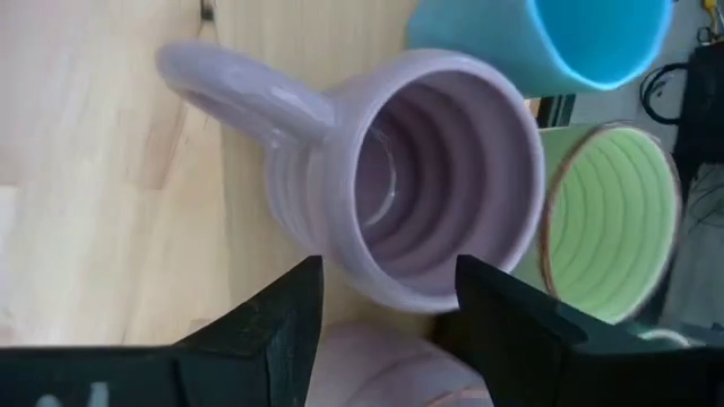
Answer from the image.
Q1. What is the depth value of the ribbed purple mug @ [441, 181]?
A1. 165 mm

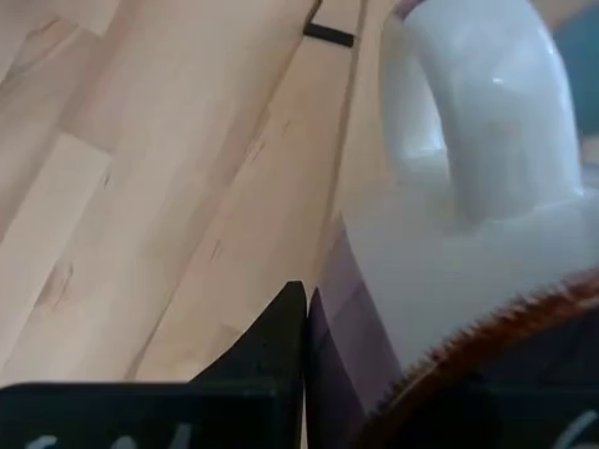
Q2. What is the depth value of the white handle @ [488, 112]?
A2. 64 mm

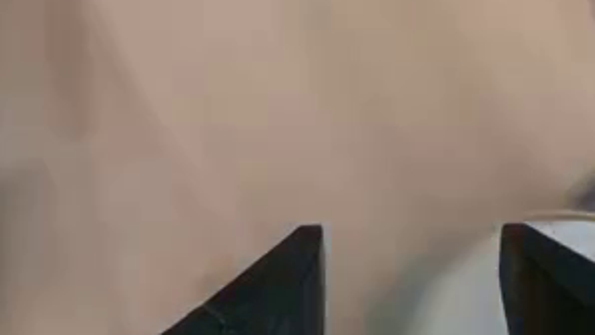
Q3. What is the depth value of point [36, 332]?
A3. 414 mm

